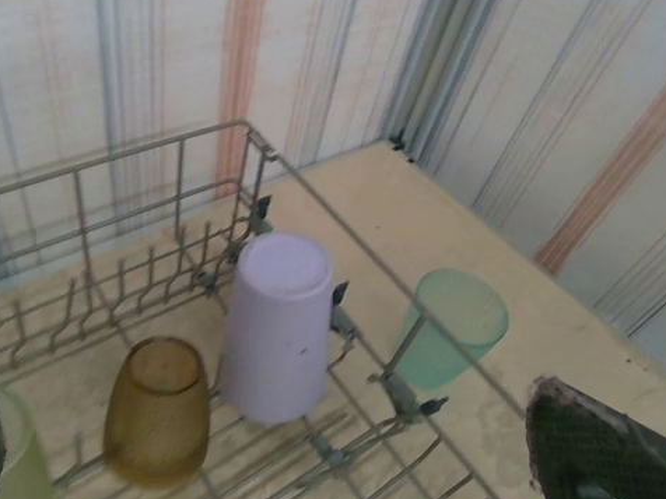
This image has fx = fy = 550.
How far does the camera sit from the rack located at [46, 304]?
A: 81 cm
B: 50 cm
=> B
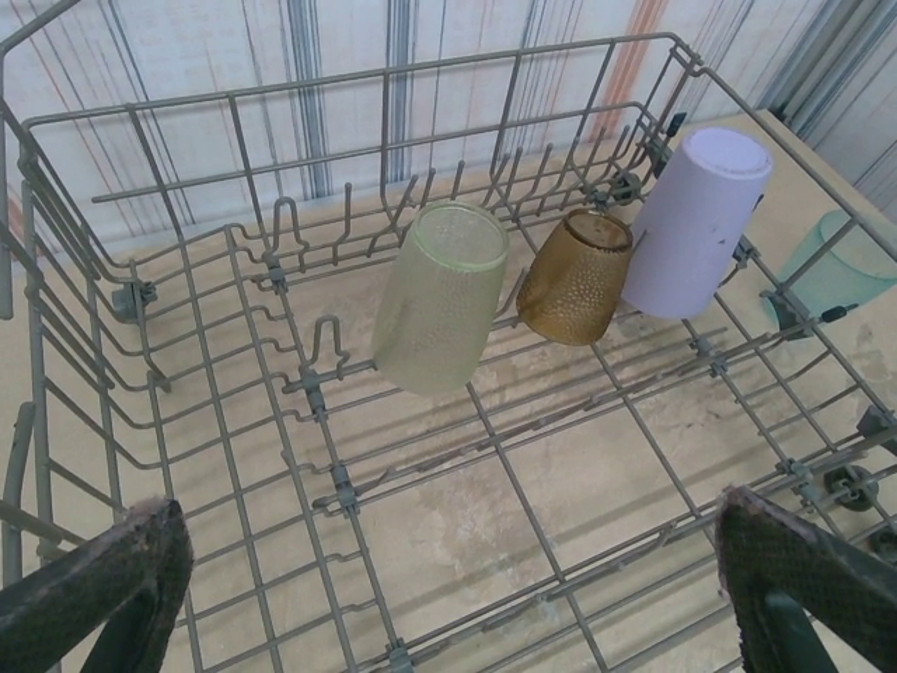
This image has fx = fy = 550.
How far does the camera sit from the dish rack located at [178, 361]?
A: 23 cm
B: 13 cm
C: 43 cm
D: 78 cm
=> C
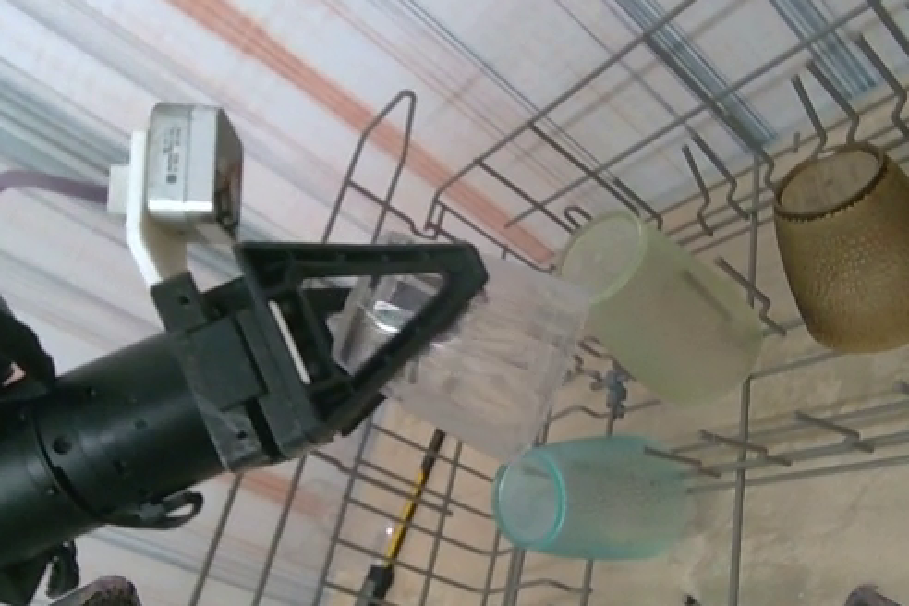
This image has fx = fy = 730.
How far does the camera sit from the teal-green plastic tumbler located at [593, 499]?
A: 39 cm
B: 16 cm
C: 25 cm
D: 10 cm
=> A
